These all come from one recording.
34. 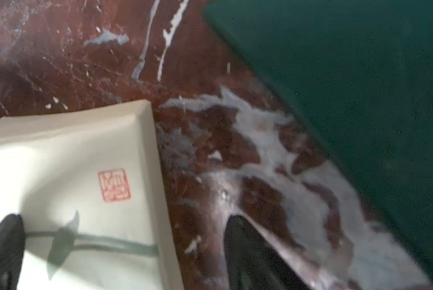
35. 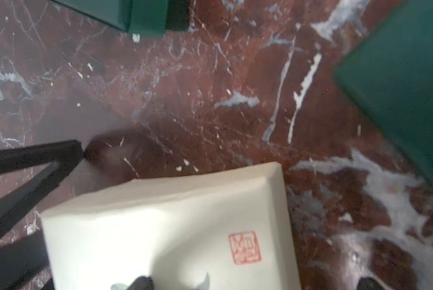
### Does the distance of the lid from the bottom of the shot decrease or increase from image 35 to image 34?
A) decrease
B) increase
B) increase

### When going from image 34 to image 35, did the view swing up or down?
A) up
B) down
A) up

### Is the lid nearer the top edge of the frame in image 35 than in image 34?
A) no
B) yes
A) no

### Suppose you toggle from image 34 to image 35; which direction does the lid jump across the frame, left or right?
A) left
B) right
B) right

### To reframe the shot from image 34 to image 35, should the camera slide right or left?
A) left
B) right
A) left

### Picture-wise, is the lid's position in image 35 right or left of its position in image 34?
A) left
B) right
B) right

